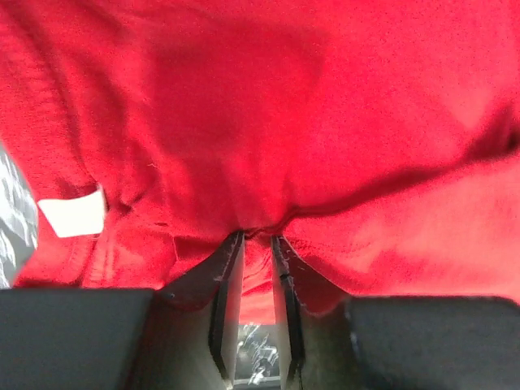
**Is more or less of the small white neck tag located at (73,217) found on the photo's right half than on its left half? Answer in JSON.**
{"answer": "less"}

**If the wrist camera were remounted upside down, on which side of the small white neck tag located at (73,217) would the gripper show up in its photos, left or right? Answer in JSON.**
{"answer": "left"}

